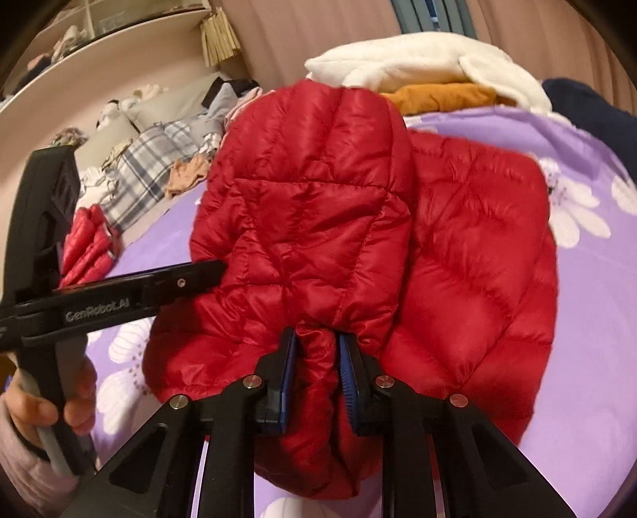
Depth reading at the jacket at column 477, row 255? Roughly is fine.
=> Close to 0.10 m.
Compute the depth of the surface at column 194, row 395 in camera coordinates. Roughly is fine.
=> 0.10 m.
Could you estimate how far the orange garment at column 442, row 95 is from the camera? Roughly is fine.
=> That's 0.28 m.
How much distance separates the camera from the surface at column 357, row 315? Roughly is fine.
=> The surface at column 357, row 315 sits about 0.10 m away.
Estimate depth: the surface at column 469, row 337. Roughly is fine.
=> 0.09 m or so.
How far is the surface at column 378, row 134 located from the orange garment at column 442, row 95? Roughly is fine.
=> Best guess: 0.32 m.
